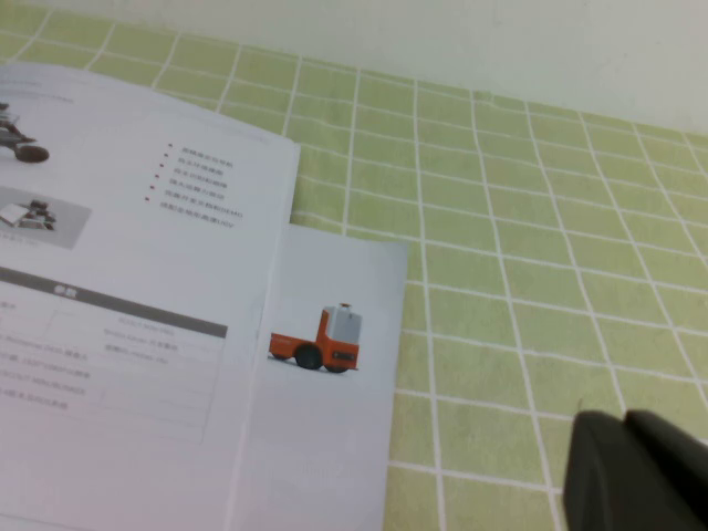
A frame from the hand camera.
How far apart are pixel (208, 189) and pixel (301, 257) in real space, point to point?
6.4 cm
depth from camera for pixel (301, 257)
36.0 cm
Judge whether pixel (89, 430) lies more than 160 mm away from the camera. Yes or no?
Yes
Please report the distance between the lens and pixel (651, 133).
55.8 cm
